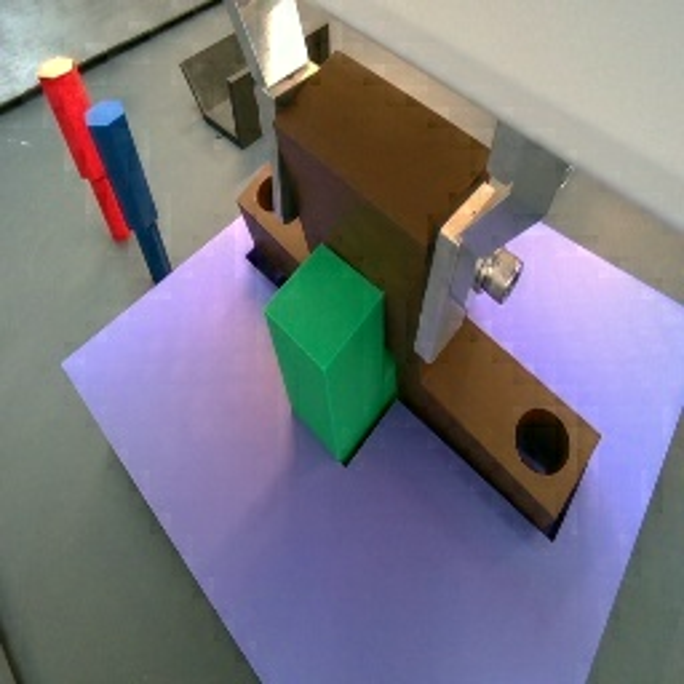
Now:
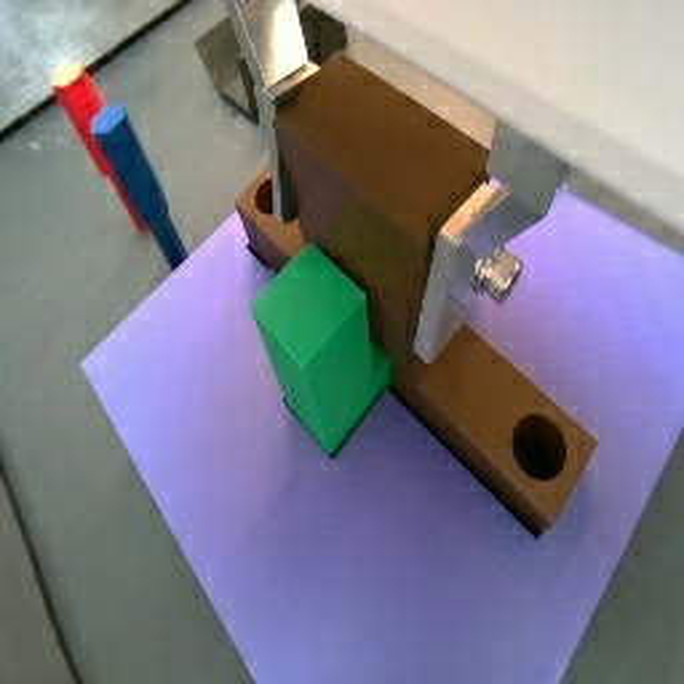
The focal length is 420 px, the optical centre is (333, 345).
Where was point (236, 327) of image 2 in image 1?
[236, 332]
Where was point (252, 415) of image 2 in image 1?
[256, 420]
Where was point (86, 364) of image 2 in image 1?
[67, 365]
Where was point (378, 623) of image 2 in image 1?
[399, 630]
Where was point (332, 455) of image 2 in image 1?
[345, 462]
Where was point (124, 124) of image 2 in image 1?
[122, 120]
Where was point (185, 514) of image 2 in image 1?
[185, 521]
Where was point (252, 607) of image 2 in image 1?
[263, 619]
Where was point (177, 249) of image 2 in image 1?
[161, 260]
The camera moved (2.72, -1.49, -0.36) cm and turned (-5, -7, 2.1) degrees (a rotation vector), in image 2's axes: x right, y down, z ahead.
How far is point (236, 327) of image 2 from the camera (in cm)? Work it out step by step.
Same point in image 1: (236, 332)
Lens distortion: small
With the camera's turn undone = (236, 332) rotated by (5, 7, -2.1) degrees = (287, 298)
Shift in x = 287 - 236 = 51 px
Pixels from centre = 287 - 333 = -46 px
Depth = (focal length * move right - pixels from centre * move ahead) / shift = (420 * 2.72 - (-46) * (-0.36)) / 51 = (1142.4 - 16.56) / 51 = 1125.84 / 51 = 22.1 cm
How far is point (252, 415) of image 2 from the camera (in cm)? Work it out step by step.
Same point in image 1: (256, 420)
Lens distortion: small, but non-square pixels can throw off triangulation
Estimated depth ≈ 19.5 cm
